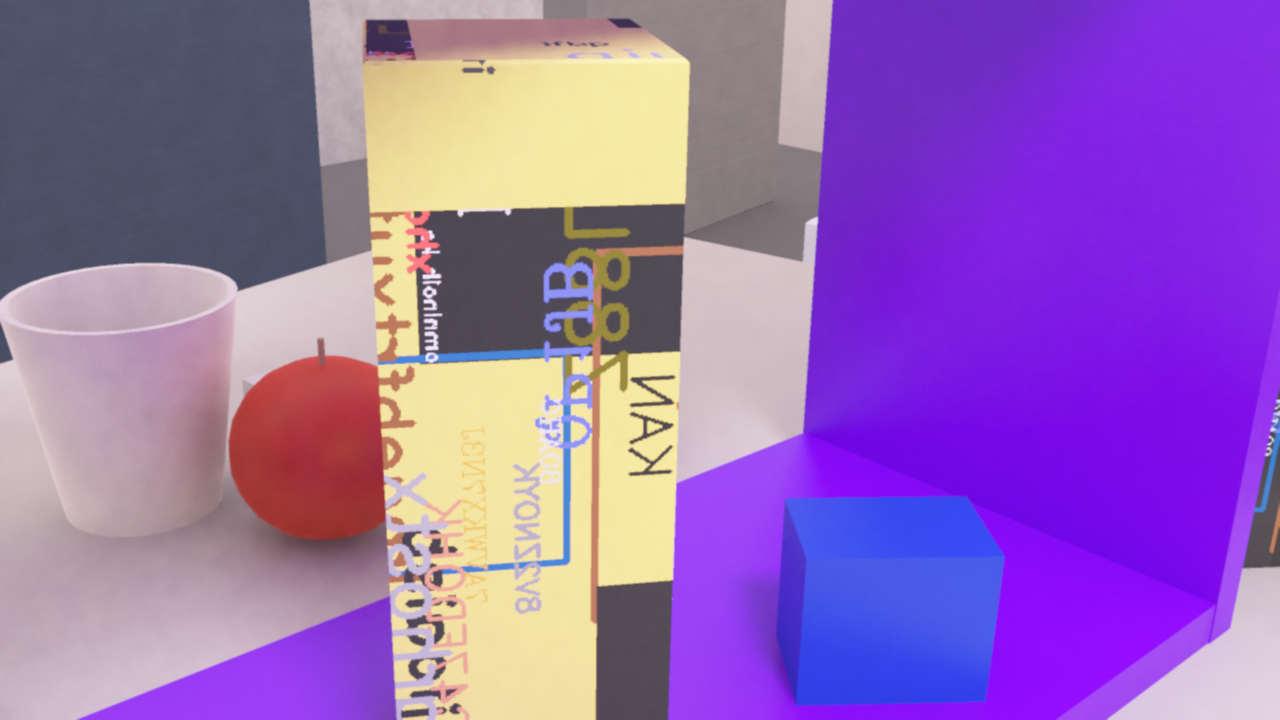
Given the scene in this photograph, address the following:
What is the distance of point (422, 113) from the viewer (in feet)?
0.887

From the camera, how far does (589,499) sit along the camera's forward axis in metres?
0.308

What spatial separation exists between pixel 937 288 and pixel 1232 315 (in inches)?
4.37

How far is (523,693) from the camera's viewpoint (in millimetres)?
323

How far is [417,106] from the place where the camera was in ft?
0.885

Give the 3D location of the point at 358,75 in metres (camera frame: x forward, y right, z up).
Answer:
(4.185, -0.862, 0.871)

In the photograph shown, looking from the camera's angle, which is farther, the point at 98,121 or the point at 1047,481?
the point at 98,121

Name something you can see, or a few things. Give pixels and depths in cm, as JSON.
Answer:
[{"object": "block", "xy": [887, 600], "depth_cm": 38.4}, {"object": "box", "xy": [528, 360], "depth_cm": 29.3}]

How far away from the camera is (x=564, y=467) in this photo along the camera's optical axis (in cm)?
30.4

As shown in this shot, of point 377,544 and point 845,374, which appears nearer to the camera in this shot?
point 377,544

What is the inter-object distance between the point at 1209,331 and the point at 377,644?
278 millimetres

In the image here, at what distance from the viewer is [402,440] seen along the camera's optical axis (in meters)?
0.294

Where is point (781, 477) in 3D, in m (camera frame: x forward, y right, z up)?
(0.535, 0.055, -0.046)

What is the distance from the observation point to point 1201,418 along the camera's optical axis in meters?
0.441

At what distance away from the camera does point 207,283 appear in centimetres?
53.7

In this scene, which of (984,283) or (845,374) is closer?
(984,283)

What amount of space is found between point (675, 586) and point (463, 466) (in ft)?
0.566

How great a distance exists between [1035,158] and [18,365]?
0.365 metres
